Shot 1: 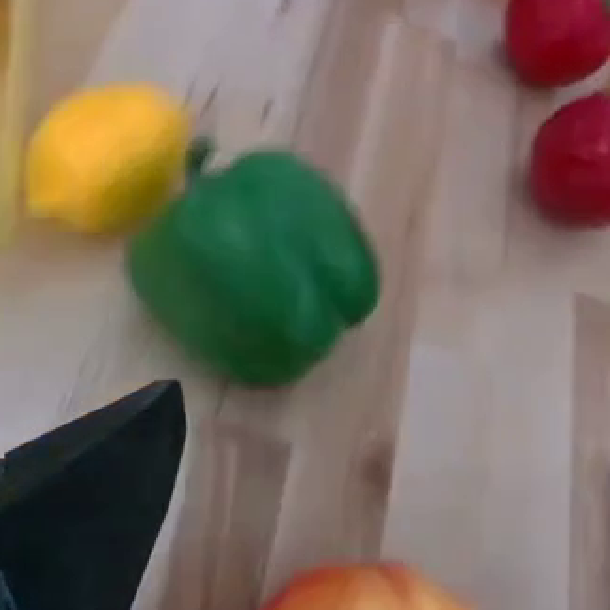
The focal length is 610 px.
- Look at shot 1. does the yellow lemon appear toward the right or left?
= left
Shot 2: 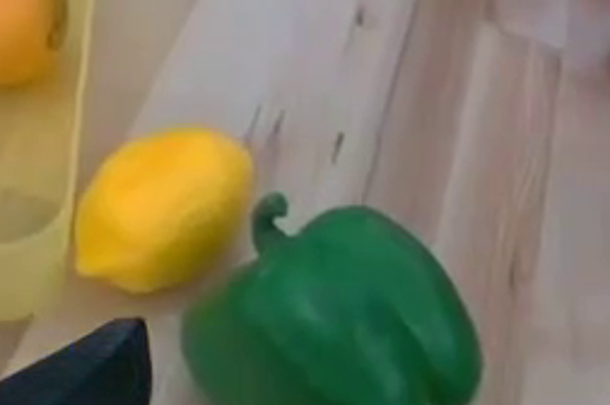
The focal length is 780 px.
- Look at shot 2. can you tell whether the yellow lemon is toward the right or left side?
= left
